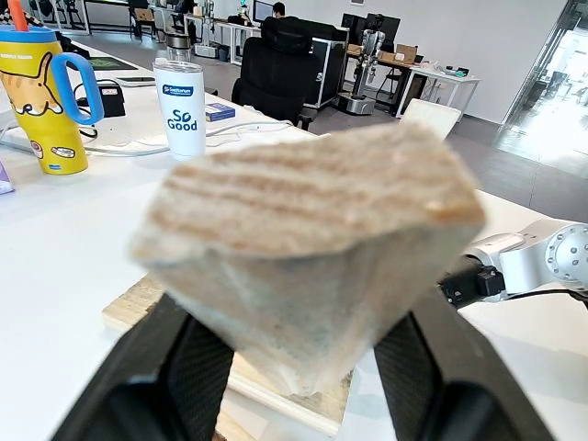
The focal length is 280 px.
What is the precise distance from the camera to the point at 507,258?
0.266 m

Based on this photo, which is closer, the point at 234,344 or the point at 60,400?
the point at 234,344

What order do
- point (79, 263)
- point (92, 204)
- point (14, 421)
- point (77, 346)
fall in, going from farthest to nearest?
point (92, 204), point (79, 263), point (77, 346), point (14, 421)

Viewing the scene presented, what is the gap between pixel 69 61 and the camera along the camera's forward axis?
40.0cm

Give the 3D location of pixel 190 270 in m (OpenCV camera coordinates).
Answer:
(-0.020, 0.006, 0.051)

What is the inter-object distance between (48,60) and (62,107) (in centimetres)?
6.5

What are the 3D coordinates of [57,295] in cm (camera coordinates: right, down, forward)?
(-25.6, 5.8, 29.3)

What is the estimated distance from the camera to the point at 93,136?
60.8cm

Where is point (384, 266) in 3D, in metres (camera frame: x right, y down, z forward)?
(0.015, 0.005, 0.050)

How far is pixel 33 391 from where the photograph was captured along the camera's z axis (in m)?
0.220

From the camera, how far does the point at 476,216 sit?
1.77 inches

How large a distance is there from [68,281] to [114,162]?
31.9 cm

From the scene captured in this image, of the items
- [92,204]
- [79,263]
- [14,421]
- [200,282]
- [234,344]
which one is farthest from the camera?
[92,204]

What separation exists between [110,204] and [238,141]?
37.5cm

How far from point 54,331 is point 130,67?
4.268ft

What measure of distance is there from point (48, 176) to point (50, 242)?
19.3 centimetres

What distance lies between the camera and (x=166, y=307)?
0.067 metres

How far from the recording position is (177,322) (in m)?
0.063

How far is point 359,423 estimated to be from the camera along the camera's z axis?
24.4 cm

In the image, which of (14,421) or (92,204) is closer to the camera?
(14,421)

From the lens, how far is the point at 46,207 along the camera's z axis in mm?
405

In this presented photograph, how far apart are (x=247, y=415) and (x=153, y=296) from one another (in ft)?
0.468
